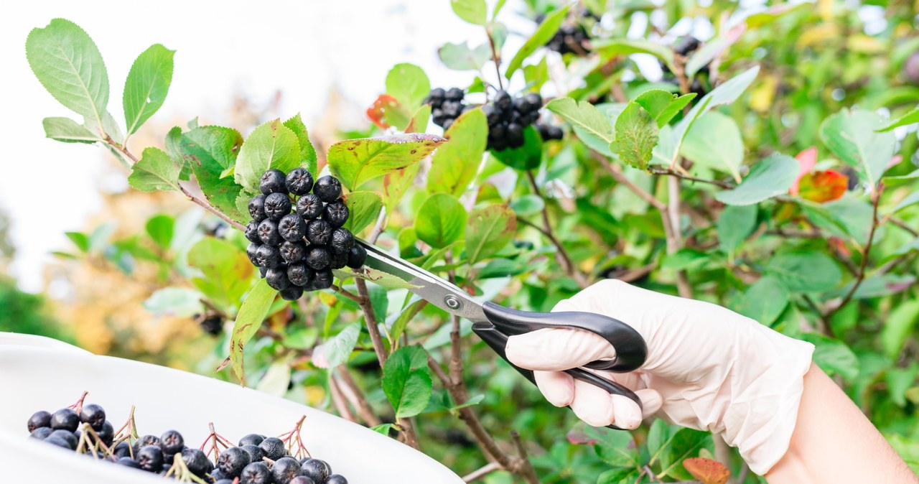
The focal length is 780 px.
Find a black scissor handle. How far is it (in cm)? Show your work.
Pixel: (579, 322)
Endpoints: (482, 306), (647, 351)
Size in the image = √((647 - 482)² + (351 - 306)²) = 171 px
Actual size ≈ 10.2 cm
Depth = focal length × actual size / size in the image = 780 × 10.2 / 171 = 46.5 cm
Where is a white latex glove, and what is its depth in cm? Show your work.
Pixel: (678, 370)
Endpoints: (512, 337), (798, 395)
Size in the image = √((798 - 512)² + (395 - 337)²) = 292 px
Actual size ≈ 18.8 cm
Depth = focal length × actual size / size in the image = 780 × 18.8 / 292 = 50.2 cm
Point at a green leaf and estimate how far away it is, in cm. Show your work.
Pixel: (378, 156)
Endpoints: (329, 168), (446, 140)
Size in the image = √((446 - 329)² + (168 - 140)²) = 120 px
Actual size ≈ 6.5 cm
Depth = focal length × actual size / size in the image = 780 × 6.5 / 120 = 42.2 cm
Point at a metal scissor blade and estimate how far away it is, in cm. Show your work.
Pixel: (426, 284)
Endpoints: (357, 240), (487, 319)
Size in the image = √((487 - 357)² + (319 - 240)²) = 152 px
Actual size ≈ 9.1 cm
Depth = focal length × actual size / size in the image = 780 × 9.1 / 152 = 46.7 cm
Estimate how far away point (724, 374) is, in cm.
50.7
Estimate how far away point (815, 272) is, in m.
0.65
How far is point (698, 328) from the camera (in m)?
0.49
